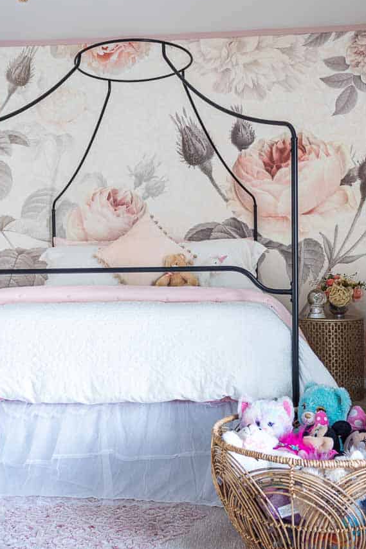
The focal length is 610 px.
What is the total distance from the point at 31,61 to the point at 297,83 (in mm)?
1754

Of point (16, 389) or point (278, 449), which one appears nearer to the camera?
point (278, 449)

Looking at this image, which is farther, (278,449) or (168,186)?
(168,186)

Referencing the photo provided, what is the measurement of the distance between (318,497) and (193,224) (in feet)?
8.69

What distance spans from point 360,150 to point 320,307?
3.55 ft

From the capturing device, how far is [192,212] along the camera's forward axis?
13.0ft

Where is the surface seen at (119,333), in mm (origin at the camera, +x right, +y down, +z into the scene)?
(-214, 201, 2061)

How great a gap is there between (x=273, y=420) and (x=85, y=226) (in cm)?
249

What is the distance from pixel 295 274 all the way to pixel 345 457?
32.0 inches

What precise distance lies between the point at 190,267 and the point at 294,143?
60 cm

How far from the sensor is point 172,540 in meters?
1.77

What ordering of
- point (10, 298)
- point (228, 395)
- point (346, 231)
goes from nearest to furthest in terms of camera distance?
1. point (228, 395)
2. point (10, 298)
3. point (346, 231)

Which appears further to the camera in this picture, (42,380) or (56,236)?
(56,236)

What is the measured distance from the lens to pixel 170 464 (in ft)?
6.77

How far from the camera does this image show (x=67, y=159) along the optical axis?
4014mm

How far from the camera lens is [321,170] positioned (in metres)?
3.89

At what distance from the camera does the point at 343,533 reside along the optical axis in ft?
4.81

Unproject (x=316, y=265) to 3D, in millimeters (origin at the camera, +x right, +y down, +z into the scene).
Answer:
(860, -58, 3904)

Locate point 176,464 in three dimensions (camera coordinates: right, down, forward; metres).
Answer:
(-0.02, 0.65, 2.06)

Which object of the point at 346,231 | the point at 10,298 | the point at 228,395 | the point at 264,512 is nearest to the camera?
the point at 264,512

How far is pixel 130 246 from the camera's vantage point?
3.42 metres

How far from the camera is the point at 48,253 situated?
3584 millimetres

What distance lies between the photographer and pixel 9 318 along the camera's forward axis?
83.3 inches
